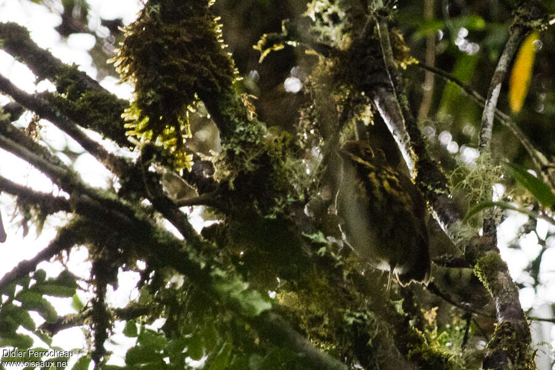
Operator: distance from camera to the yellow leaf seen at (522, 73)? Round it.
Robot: about 0.50 m
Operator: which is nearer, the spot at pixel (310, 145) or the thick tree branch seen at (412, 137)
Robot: the thick tree branch seen at (412, 137)
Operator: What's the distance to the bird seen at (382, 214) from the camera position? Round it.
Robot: about 0.46 m
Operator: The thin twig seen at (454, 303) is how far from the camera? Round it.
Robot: about 0.50 m
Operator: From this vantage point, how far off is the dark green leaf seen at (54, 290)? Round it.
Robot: about 0.49 m
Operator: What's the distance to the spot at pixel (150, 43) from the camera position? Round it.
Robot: about 0.48 m
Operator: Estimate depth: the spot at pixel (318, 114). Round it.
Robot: about 0.57 m
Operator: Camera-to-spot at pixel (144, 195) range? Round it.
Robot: about 0.44 m
